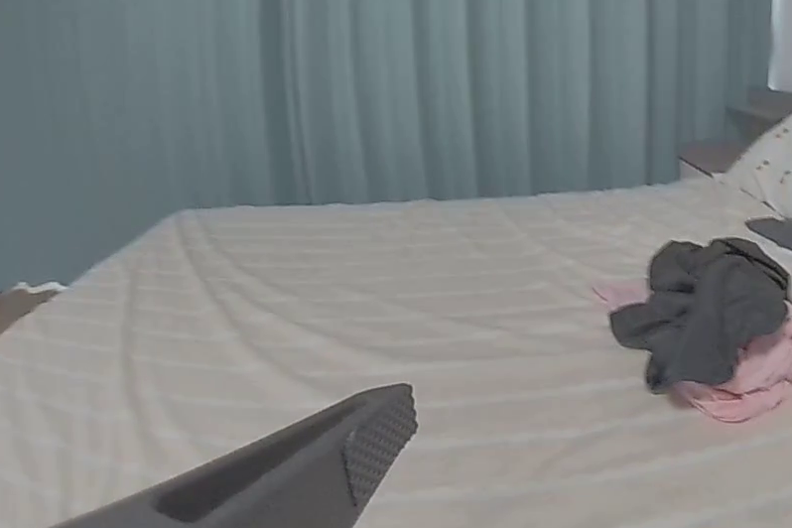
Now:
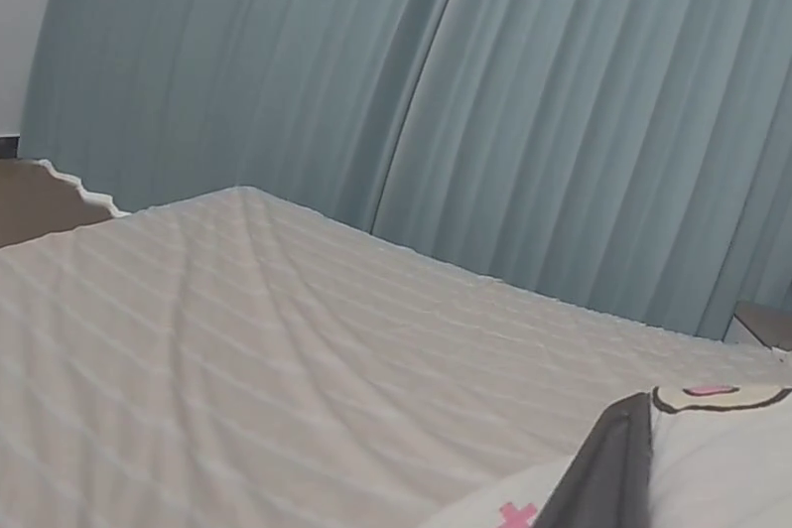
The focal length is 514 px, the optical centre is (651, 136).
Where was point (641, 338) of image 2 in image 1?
[573, 205]
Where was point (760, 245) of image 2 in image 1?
[680, 85]
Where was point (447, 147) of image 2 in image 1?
[346, 100]
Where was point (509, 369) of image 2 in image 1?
[434, 271]
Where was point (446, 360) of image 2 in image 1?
[371, 283]
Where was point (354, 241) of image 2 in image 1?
[285, 216]
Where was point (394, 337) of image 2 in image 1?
[322, 280]
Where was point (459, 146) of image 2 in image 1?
[356, 95]
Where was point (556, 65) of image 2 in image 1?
out of view
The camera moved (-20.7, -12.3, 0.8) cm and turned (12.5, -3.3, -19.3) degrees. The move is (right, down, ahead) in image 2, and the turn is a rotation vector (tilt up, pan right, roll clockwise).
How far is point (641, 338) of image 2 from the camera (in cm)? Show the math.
Match in image 1: (573, 205)
Lens distortion: too large to triangulate
Depth by eye ~ 129.5 cm
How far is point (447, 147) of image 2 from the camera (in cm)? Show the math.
Match in image 1: (346, 100)
Lens distortion: too large to triangulate
Depth by eye ~ 157.1 cm
